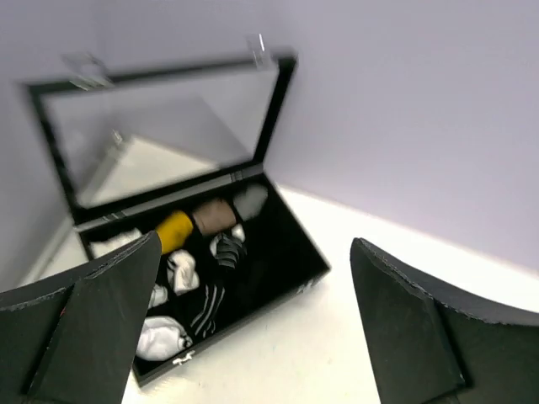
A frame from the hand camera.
**Question:** Measure the width of the sock at (182, 277) from the image. I need it in inches. Format: JSON
**Answer:** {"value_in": 1.7}

**Question:** Next, the distance between the sock at (182, 277) and the fabric at (174, 231). I need it in inches. Format: JSON
**Answer:** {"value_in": 3.4}

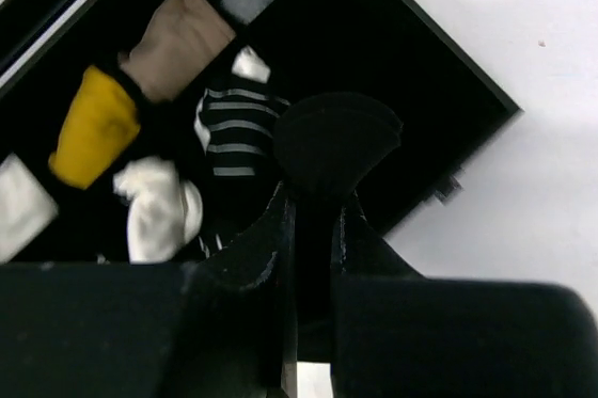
**Question:** Measure the width of the fabric at (100, 126) from the image. I need it in inches. Format: JSON
**Answer:** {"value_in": 1.9}

